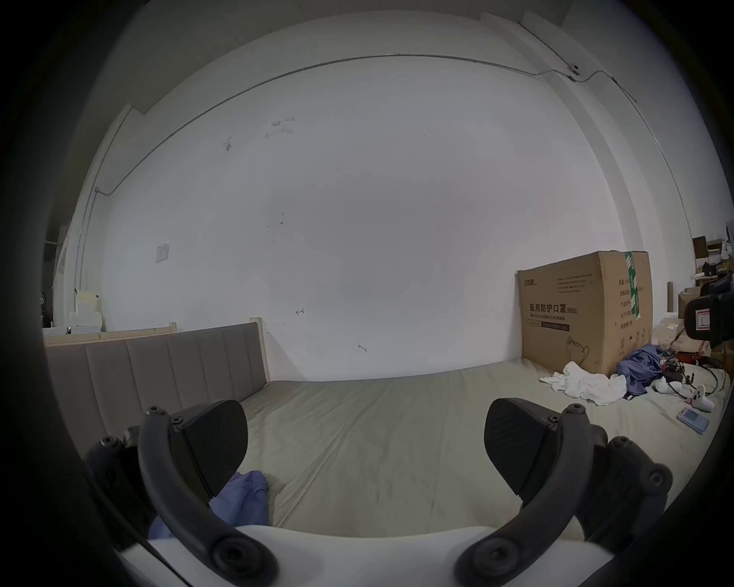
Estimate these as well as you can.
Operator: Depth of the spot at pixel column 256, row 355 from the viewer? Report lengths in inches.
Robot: 41.7 inches
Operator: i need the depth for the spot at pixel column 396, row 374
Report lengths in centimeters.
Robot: 110.2 centimeters
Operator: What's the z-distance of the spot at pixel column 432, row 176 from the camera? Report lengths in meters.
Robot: 1.119 meters
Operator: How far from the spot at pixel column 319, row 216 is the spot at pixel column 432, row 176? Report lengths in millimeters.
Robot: 704 millimeters
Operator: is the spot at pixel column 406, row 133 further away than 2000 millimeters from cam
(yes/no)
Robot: no
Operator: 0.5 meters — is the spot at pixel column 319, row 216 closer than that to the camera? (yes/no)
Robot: no
